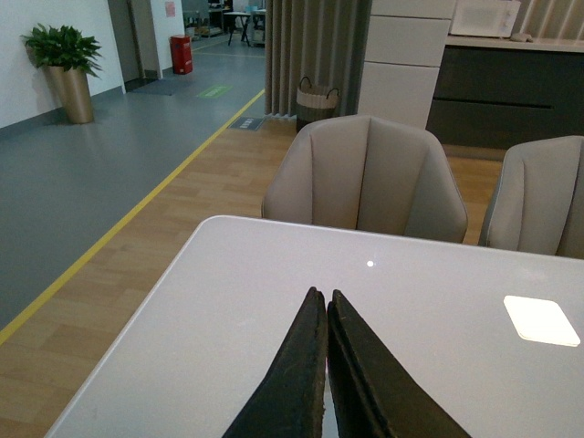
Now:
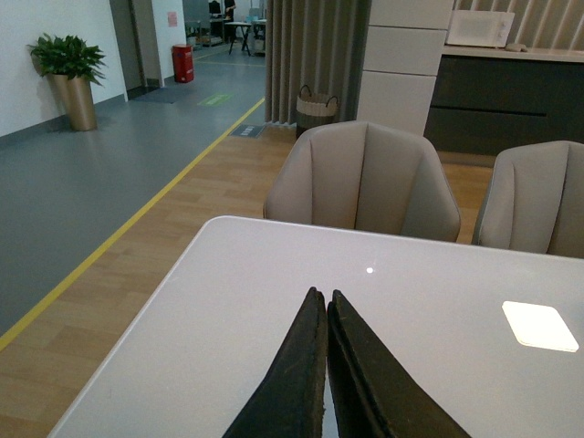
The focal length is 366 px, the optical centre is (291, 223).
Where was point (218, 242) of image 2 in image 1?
[214, 242]
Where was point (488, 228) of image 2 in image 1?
[497, 227]
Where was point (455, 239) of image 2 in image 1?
[462, 239]
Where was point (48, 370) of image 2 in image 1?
[44, 370]
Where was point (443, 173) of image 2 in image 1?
[448, 170]
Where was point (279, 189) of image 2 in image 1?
[278, 186]
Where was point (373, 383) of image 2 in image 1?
on the gripper
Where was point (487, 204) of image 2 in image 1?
[495, 202]
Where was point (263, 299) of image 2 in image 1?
[260, 305]
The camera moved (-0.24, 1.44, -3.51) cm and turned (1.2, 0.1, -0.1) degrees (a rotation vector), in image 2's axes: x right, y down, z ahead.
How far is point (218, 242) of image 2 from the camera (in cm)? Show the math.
Match in image 1: (214, 242)
Lens distortion: small
Corrected for the turn = (214, 242) rotated by (-1.2, -0.1, 0.1) degrees = (213, 250)
Disparity in y = 250 - 242 = 8 px, too small to triangulate
Depth ≈ 77.2 cm
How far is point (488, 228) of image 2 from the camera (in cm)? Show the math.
Match in image 1: (497, 227)
Lens distortion: small
Corrected for the turn = (497, 227) rotated by (-1.2, -0.1, 0.1) degrees = (496, 235)
Disparity in x = 496 - 488 = 8 px, too small to triangulate
Depth ≈ 80.6 cm
